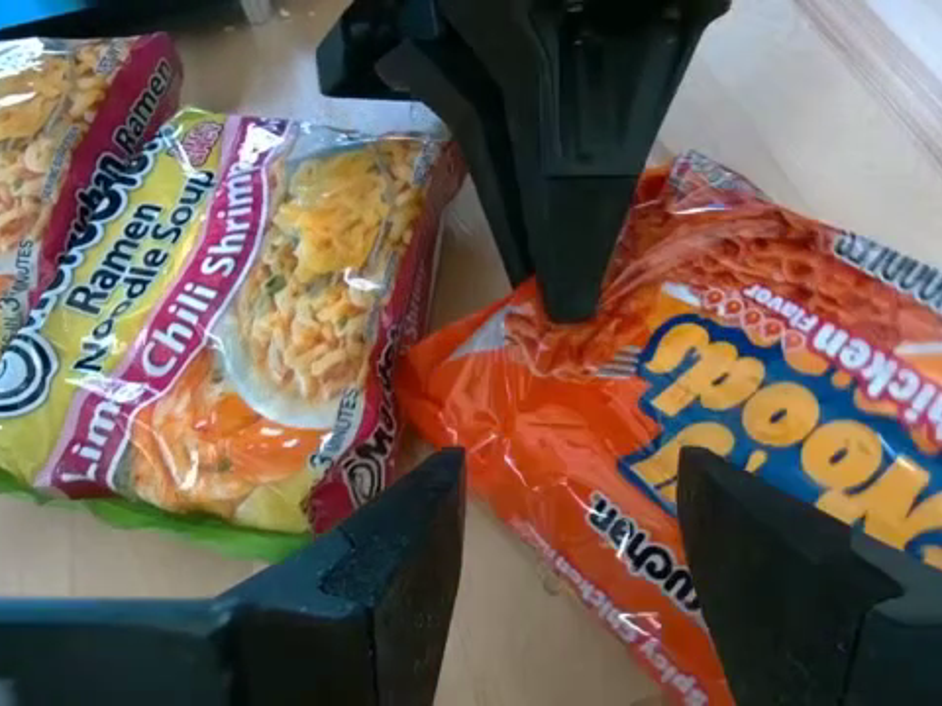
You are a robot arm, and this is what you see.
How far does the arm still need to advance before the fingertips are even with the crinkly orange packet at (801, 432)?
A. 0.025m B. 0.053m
A. 0.025m
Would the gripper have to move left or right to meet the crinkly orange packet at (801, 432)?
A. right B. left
A. right
